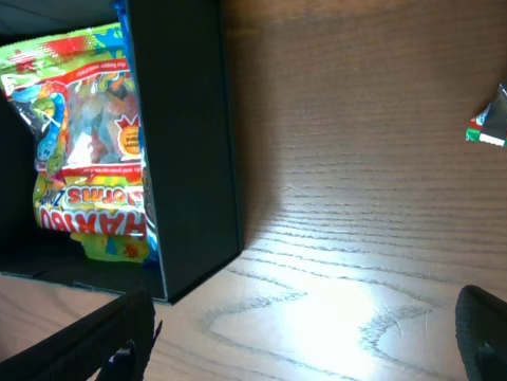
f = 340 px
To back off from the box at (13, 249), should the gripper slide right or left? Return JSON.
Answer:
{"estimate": "right"}
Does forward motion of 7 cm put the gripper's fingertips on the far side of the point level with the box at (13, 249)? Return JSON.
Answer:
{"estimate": false}
